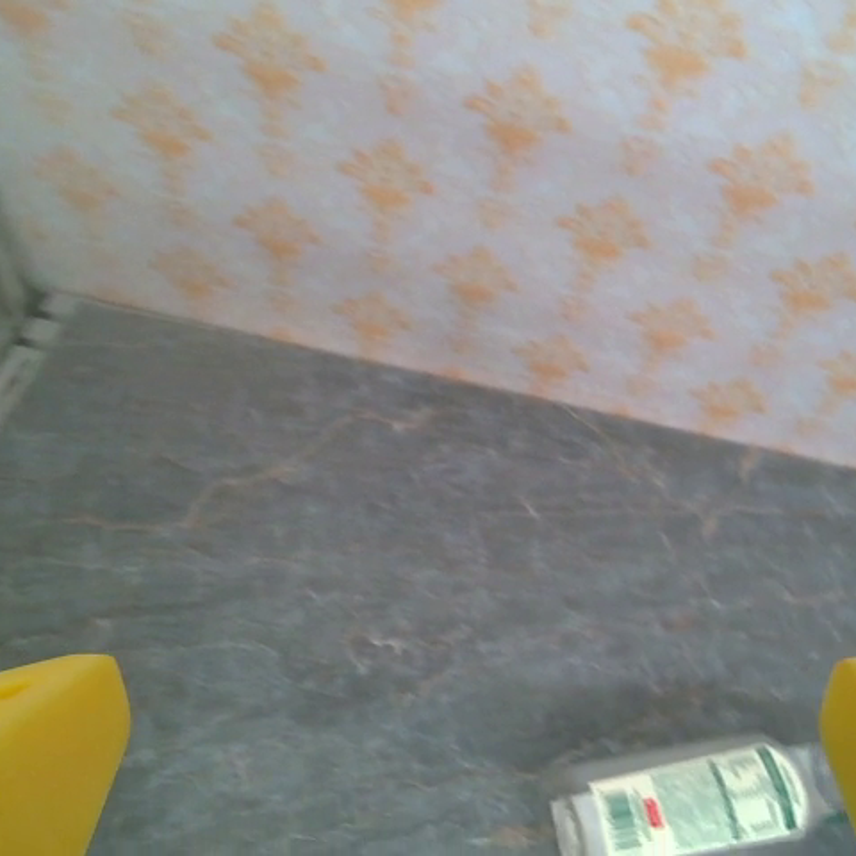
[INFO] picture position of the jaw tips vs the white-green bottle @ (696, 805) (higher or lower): Higher
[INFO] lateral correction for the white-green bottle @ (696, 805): Right
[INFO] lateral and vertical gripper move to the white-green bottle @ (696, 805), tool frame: Right 11.3 centimetres and down 25.0 centimetres
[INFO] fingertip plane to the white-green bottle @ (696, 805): 16.5 centimetres
